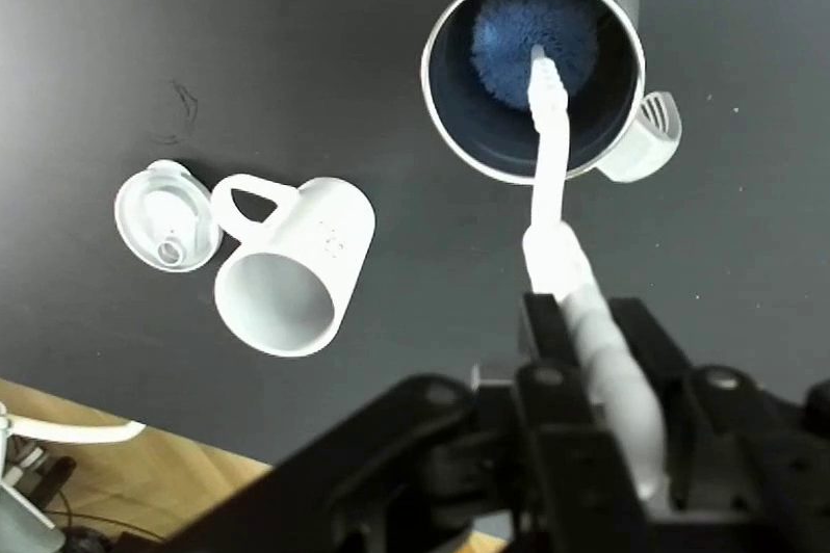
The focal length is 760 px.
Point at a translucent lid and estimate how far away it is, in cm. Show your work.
Position in the image: (169, 216)
Opposite edges: (137, 172), (200, 267)
Apparent size = √((200 - 137)² + (267 - 172)²) = 114 px
Actual size ≈ 8.8 cm
Distance = focal length × actual size / apparent size = 760 × 8.8 / 114 = 58.7 cm
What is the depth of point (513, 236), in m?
0.587
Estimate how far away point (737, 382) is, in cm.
12.7
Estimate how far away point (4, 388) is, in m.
1.697
